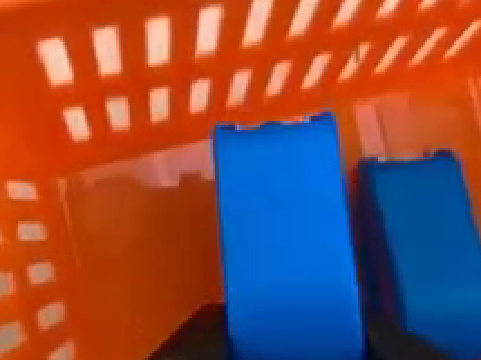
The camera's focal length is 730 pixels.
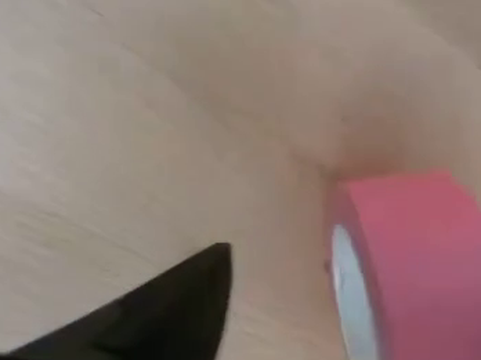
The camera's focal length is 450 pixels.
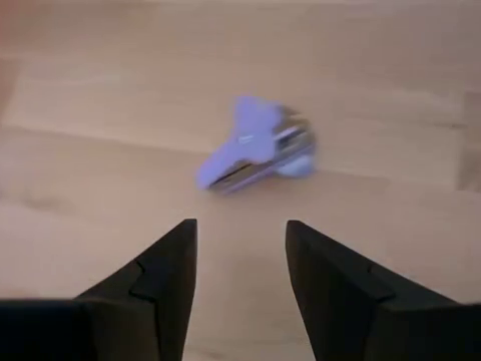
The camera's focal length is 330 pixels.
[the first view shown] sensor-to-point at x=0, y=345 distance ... 97 millimetres
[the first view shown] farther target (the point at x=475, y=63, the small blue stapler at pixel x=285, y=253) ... The point at x=475, y=63
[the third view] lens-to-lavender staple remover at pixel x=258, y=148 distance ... 145 millimetres
